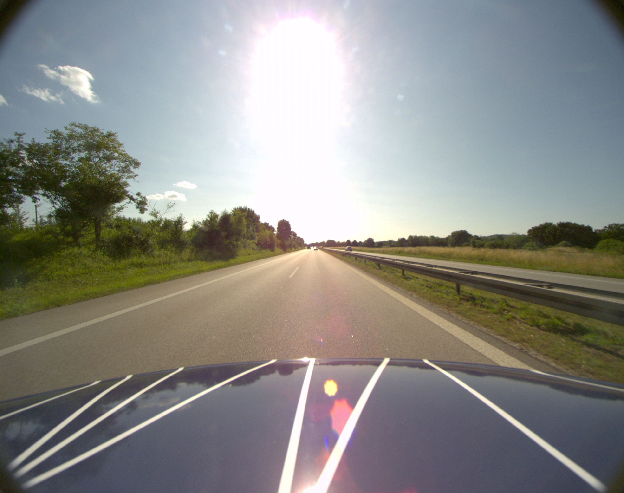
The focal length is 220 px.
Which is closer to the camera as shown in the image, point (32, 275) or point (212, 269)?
point (32, 275)

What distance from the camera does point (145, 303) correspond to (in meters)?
6.99

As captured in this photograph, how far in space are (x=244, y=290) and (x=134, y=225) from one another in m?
13.6

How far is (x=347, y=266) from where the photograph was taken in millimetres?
16945

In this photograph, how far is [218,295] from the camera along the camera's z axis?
25.7 ft

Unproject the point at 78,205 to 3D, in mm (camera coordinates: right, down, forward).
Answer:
(-12459, -2306, 11636)

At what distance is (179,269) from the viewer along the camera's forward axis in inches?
669

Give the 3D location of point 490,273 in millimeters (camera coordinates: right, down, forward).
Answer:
(10668, 1468, 13193)

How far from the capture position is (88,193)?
1139 centimetres

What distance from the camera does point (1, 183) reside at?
829 cm

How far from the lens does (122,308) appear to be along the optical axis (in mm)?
6453

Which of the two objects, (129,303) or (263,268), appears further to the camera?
(263,268)

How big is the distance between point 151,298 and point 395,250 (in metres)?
52.5

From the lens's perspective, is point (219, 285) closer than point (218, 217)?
Yes

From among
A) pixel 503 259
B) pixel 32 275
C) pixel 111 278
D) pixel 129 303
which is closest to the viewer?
pixel 129 303

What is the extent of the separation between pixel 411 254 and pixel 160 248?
117 ft

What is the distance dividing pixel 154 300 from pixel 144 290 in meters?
2.48

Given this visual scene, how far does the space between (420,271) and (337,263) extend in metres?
12.2

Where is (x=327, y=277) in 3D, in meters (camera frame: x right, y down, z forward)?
(0.76, 1.49, 11.39)

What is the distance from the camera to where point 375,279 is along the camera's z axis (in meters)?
10.1

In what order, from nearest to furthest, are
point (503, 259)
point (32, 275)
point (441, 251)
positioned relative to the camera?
point (32, 275) < point (503, 259) < point (441, 251)

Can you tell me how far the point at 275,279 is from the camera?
11416mm

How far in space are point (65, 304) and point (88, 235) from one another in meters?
8.07
